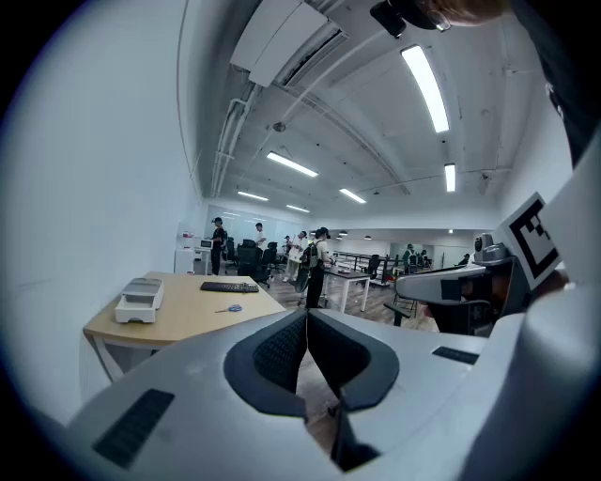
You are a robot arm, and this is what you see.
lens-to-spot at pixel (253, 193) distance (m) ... 5.35
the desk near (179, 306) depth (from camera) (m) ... 0.57
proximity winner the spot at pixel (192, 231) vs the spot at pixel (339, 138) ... spot at pixel (192, 231)
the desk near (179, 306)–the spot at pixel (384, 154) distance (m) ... 4.01
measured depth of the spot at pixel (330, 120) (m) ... 2.02
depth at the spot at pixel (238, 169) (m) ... 4.61
